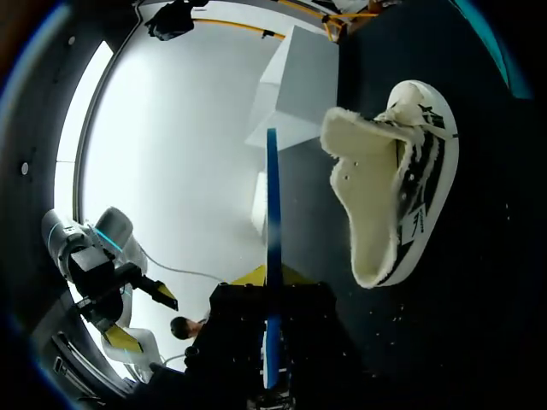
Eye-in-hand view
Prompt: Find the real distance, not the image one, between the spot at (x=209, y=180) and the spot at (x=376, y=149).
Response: I get 144.6 cm.

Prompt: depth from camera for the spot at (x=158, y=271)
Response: Close to 139.5 cm.

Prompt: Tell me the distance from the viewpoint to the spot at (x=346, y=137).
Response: About 16.0 cm.

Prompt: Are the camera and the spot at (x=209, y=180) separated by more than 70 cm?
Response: Yes

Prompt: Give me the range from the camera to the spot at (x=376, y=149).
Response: Maybe 16.7 cm.

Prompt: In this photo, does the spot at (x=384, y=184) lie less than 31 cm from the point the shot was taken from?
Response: Yes

